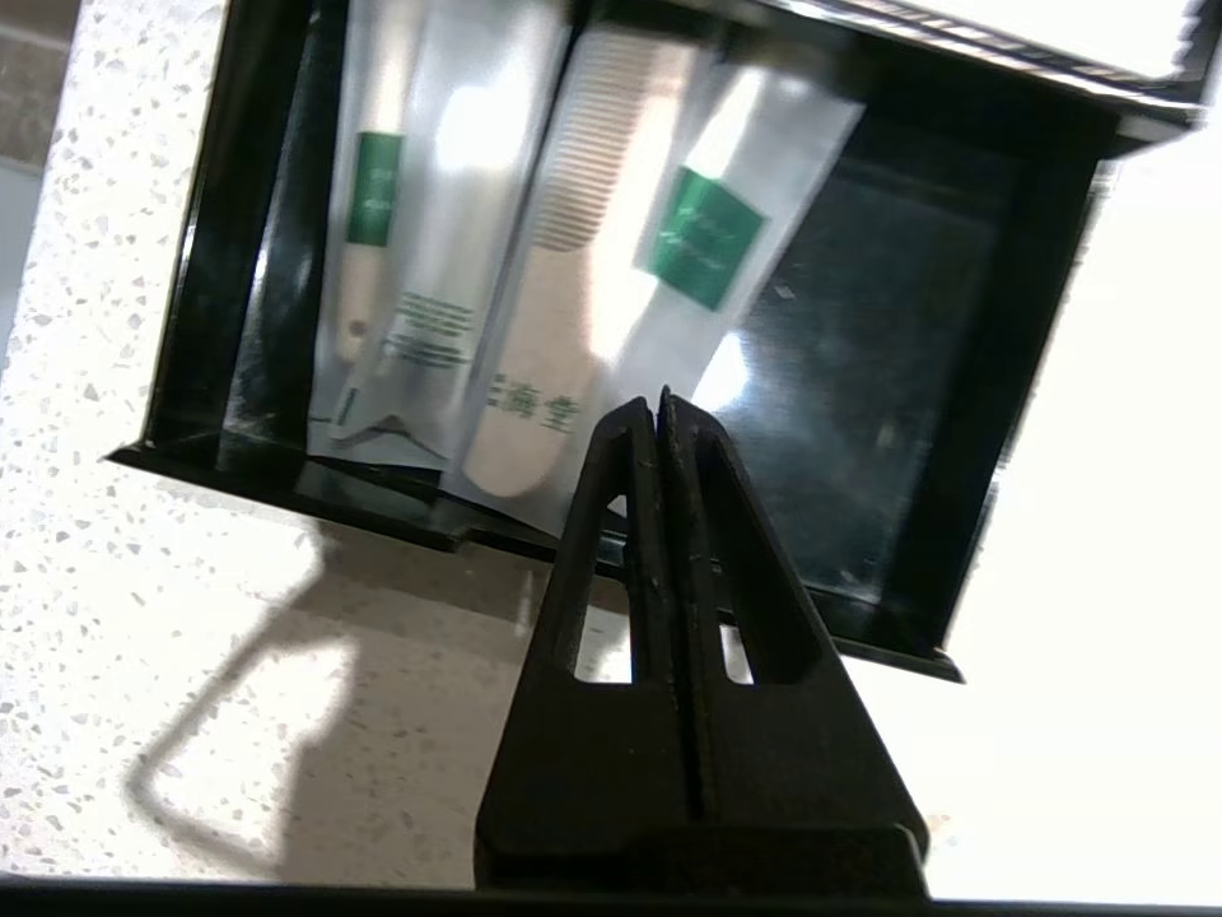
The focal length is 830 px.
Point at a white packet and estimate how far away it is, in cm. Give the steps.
Location: (493, 40)
Edge pixels: (394, 214), (508, 245)
Span in pixels = sqrt((508 - 394)^2 + (245 - 214)^2) = 118 px
Actual span: about 3.1 cm
Depth = focal length * actual span / span in pixels = 830 * 3.1 / 118 = 21.8 cm
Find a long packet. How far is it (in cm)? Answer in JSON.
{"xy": [623, 341], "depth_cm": 21.7}
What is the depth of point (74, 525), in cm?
24.6
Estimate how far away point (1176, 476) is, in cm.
25.1
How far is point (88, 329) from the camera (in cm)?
24.1
